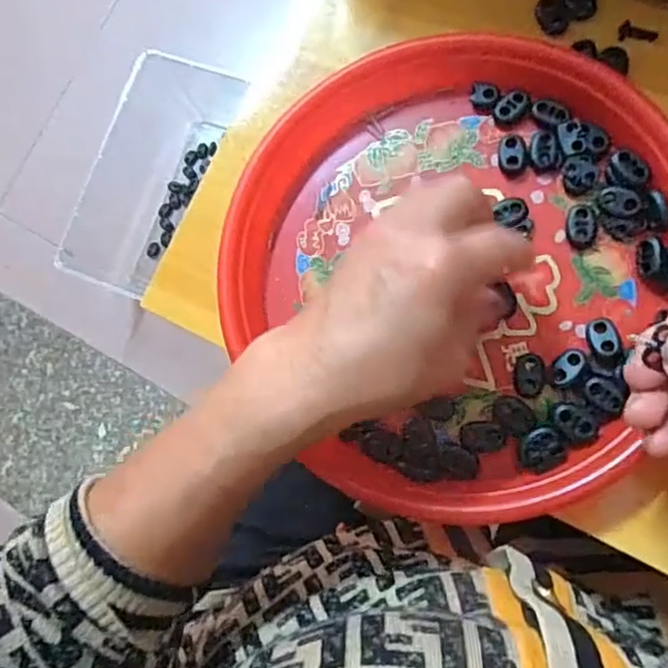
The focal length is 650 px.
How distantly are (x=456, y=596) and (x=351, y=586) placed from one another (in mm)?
52

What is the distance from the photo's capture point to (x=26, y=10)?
151.5 cm

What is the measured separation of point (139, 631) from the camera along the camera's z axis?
277mm

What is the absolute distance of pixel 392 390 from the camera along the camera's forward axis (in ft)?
0.861

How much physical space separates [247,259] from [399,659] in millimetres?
209

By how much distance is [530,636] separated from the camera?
230 millimetres

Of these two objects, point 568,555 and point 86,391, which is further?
point 86,391

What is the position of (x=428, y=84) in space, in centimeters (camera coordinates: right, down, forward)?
(5.2, -13.6, 34.9)

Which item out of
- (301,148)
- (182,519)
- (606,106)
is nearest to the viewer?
(182,519)

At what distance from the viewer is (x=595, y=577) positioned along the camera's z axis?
1.254ft

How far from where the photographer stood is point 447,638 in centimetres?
22.3

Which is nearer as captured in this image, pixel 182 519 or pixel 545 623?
pixel 545 623

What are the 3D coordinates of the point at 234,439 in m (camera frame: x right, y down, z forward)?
(-0.039, 0.041, 0.260)

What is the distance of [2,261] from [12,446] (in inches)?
11.24

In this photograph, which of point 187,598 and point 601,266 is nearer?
point 187,598

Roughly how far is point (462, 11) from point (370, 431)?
0.243 metres

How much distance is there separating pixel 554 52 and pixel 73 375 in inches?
32.58

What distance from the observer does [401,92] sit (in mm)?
351

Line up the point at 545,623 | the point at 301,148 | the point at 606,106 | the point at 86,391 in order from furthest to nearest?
the point at 86,391, the point at 301,148, the point at 606,106, the point at 545,623

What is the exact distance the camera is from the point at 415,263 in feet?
0.817

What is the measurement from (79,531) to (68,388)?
29.20 inches

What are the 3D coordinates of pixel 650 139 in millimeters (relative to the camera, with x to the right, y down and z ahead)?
(151, -93, 307)

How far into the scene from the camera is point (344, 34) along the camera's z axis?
1.246ft
